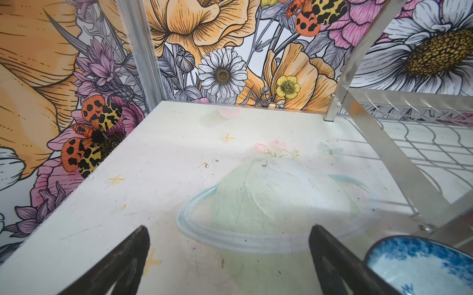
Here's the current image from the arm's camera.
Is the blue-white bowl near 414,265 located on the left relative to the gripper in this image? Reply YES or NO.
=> NO
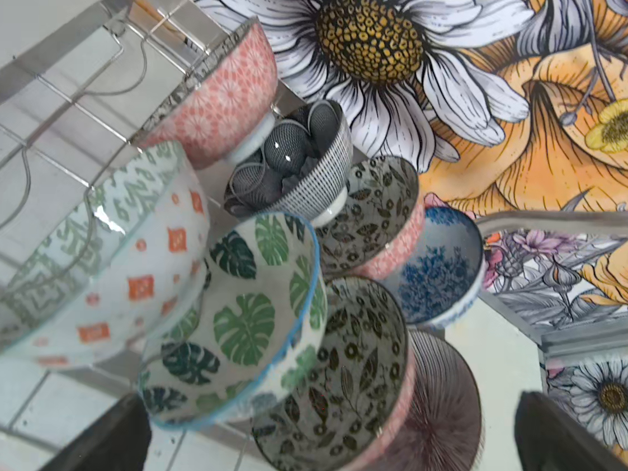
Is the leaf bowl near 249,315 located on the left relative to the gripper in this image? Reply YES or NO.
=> YES
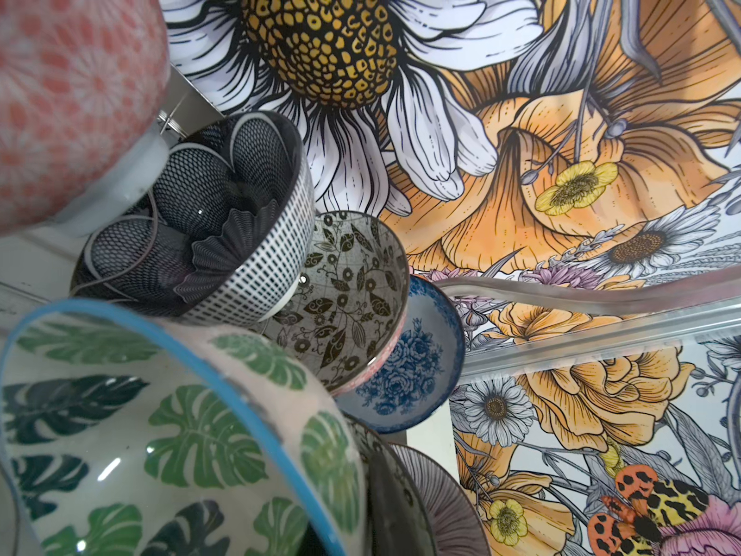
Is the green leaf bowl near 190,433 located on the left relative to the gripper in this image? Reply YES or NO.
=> YES
